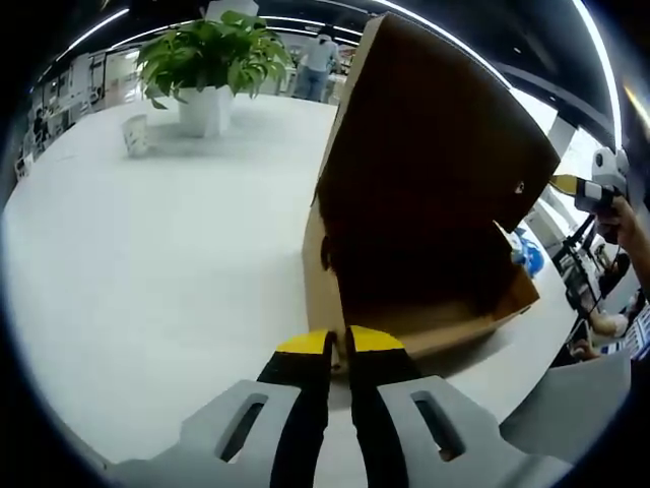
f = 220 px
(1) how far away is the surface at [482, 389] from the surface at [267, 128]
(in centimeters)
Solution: 69.0 cm
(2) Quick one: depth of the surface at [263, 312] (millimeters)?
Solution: 191 mm
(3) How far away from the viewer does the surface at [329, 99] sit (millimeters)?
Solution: 2182 mm
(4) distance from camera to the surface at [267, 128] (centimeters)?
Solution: 50.1 cm
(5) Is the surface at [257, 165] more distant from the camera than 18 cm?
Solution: yes
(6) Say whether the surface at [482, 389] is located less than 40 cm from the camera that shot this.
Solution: yes
